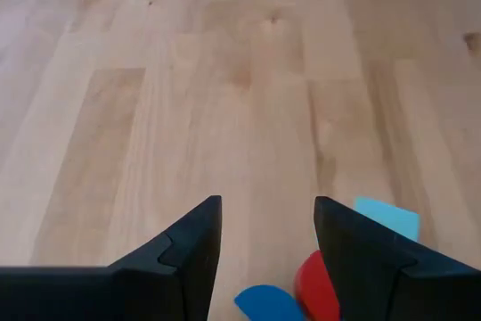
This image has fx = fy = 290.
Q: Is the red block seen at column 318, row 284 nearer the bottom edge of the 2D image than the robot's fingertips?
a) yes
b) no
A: a) yes
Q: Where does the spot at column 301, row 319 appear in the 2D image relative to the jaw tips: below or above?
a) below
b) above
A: a) below
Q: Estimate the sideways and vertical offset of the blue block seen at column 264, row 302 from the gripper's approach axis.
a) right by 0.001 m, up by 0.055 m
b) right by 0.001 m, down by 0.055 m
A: b) right by 0.001 m, down by 0.055 m
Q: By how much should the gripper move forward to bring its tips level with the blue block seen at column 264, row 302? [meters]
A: 0.011 m.
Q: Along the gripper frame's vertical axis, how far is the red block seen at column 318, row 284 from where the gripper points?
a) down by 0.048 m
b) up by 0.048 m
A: a) down by 0.048 m
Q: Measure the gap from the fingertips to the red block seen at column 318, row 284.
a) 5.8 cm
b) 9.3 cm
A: a) 5.8 cm
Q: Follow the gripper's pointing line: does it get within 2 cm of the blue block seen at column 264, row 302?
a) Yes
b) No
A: b) No
